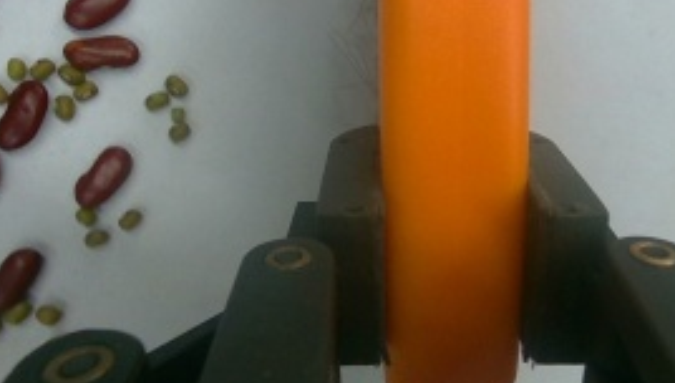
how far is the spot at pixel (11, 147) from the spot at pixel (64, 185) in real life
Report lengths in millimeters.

13mm.

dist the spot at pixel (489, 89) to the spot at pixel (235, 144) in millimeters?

83mm.

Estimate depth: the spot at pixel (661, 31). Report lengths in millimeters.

174mm.

